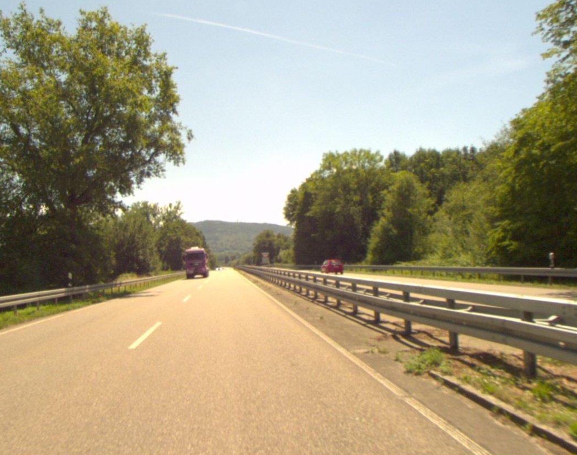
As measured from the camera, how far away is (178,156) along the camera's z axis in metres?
31.0

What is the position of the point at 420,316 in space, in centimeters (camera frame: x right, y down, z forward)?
(243, 173, 999)

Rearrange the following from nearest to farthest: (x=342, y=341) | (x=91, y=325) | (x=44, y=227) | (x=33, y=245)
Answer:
(x=342, y=341), (x=91, y=325), (x=33, y=245), (x=44, y=227)

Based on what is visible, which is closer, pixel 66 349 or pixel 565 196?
pixel 66 349

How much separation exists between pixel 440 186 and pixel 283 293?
63255mm

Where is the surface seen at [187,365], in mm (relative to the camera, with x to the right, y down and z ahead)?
(-1699, 2264, 7955)

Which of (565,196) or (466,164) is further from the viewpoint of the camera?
(466,164)

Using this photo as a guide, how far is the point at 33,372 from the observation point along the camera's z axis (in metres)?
7.48

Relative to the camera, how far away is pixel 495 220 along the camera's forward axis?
3426cm

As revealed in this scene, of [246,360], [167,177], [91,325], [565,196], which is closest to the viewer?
[246,360]

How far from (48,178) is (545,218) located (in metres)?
25.5

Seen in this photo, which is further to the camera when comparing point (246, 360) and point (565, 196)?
point (565, 196)

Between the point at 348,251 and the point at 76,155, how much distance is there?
175 ft

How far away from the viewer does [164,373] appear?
289 inches

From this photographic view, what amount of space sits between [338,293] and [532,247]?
49.5 feet

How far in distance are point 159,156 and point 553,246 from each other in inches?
860

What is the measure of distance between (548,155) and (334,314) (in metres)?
17.4

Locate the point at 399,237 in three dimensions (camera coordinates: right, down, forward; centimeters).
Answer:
(1084, 122, 5391)

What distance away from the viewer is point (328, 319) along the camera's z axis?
13612 millimetres

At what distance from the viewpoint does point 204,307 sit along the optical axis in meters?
18.3

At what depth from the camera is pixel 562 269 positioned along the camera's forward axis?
2547cm

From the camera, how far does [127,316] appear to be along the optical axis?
1584cm

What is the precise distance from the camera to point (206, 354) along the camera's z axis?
29.0 ft
